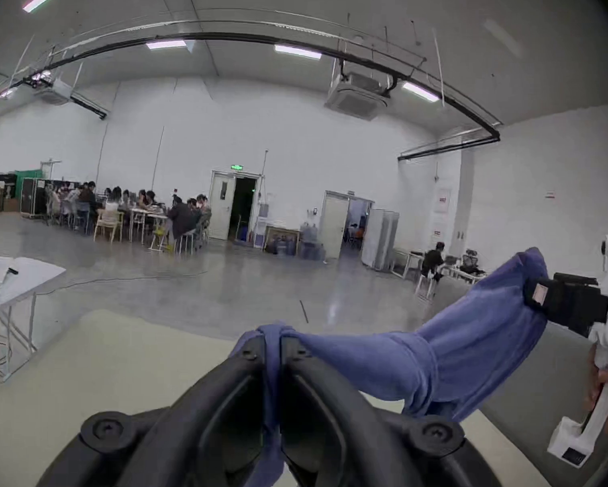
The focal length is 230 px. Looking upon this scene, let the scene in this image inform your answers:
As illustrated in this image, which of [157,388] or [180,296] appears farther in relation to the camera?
[180,296]

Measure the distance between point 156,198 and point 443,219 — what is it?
9.761 metres

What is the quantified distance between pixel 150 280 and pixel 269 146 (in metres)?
5.461

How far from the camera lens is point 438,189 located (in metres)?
7.555

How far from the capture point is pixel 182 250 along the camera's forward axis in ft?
14.942

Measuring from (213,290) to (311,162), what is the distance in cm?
539.5

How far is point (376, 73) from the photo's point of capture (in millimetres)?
4801

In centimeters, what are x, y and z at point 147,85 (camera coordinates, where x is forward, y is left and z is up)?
(535.9, 522.3, 559.6)

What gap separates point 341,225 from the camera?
743.9 cm

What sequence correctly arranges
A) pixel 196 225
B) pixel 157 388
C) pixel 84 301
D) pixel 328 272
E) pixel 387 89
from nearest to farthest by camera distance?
1. pixel 157 388
2. pixel 84 301
3. pixel 387 89
4. pixel 196 225
5. pixel 328 272

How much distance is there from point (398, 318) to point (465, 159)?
21.615 ft

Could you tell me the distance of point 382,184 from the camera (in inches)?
295.36

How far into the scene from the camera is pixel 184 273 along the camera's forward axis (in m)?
3.267

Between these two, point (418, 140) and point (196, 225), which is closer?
point (196, 225)

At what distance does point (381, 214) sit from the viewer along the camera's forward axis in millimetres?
6610

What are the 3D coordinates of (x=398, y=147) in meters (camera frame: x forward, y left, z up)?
(7.386, -3.486, 3.404)

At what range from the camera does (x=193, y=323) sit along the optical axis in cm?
195.0

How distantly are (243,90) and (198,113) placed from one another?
5.346 ft

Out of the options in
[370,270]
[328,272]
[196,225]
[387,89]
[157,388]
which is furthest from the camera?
[370,270]

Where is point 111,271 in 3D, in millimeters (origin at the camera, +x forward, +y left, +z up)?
(2459, 2737, -411)

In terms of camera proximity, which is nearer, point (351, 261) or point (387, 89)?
point (387, 89)

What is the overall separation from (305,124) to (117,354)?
747.2cm

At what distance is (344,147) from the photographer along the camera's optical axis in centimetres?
707.2
